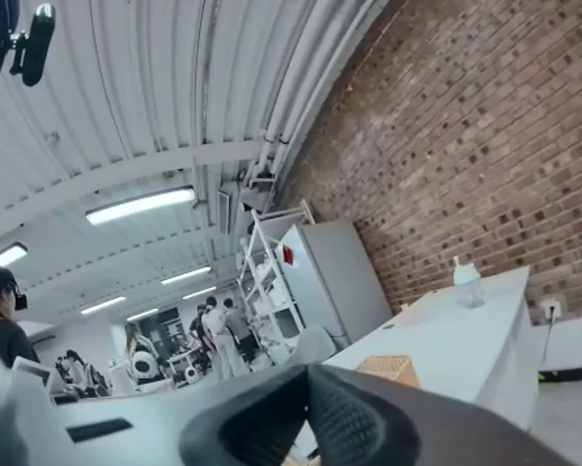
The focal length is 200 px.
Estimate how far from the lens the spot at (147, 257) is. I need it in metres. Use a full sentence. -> The z-distance from the camera to the spot at (147, 257) is 3.58 metres.
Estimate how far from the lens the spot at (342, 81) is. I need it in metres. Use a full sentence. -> The z-distance from the camera to the spot at (342, 81) is 1.46 metres.
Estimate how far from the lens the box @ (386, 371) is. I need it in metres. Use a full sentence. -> The z-distance from the camera to the box @ (386, 371) is 0.34 metres.
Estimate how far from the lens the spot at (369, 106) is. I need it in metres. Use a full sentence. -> The z-distance from the camera to the spot at (369, 106) is 1.30 metres.
